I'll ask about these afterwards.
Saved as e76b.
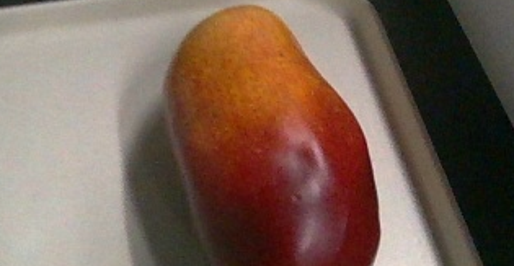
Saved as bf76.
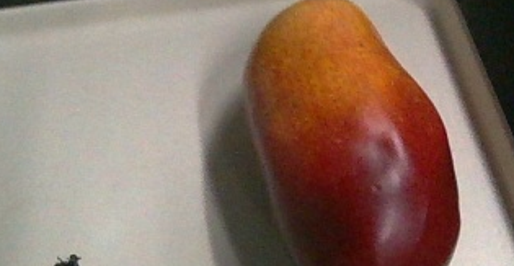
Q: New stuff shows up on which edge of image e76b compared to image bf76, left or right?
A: right
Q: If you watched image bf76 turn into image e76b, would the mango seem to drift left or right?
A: left
